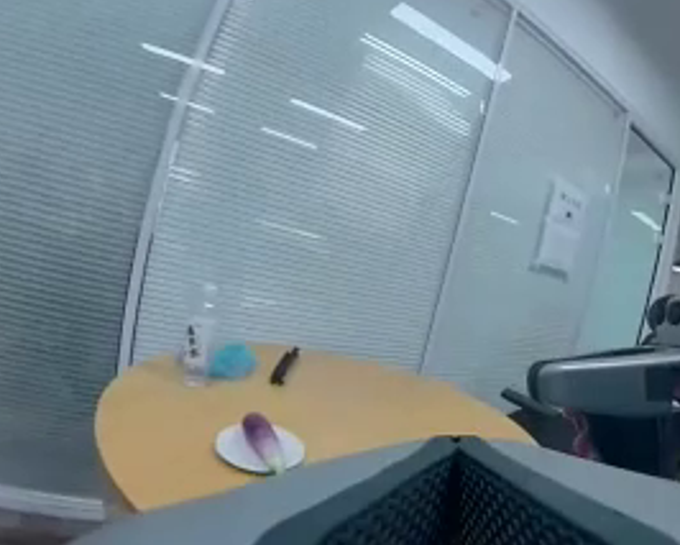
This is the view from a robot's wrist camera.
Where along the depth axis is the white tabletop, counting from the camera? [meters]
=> Not found.
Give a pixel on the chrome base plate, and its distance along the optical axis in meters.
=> No chrome base plate in this image.
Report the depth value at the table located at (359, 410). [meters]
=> 0.94
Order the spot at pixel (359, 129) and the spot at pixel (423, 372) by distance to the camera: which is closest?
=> spot at pixel (359, 129)
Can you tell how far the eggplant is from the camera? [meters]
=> 0.68
